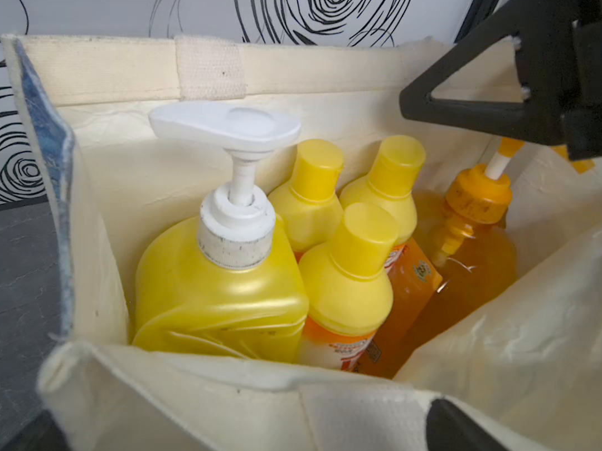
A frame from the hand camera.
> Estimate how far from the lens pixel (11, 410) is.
~29.5 centimeters
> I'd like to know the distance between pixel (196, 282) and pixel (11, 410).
~26.5 centimeters
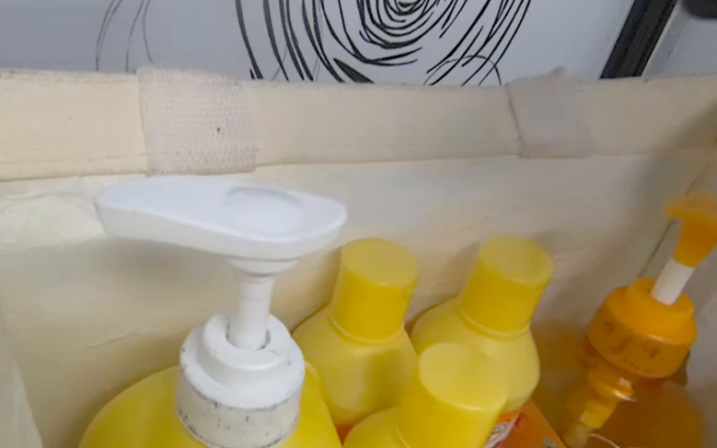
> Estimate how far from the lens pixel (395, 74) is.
~64.9 centimeters
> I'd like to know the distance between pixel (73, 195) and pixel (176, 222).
~8.1 centimeters
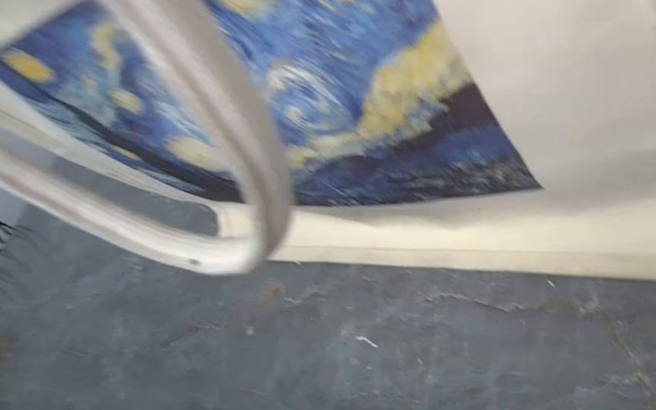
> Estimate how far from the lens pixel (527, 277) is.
~25.8 centimeters
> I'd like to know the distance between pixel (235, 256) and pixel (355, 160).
~6.0 centimeters
